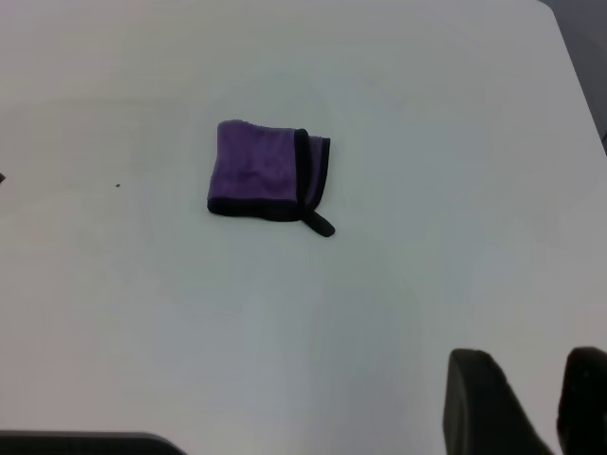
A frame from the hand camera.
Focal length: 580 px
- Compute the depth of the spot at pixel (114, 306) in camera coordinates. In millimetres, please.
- 515 mm.
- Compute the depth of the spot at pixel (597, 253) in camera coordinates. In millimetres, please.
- 555 mm.
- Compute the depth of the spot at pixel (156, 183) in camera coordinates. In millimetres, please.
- 590 mm.
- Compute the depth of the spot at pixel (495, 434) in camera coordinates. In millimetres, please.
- 90 mm.
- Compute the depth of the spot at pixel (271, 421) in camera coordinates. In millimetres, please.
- 464 mm.
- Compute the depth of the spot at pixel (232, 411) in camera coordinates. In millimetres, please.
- 467 mm.
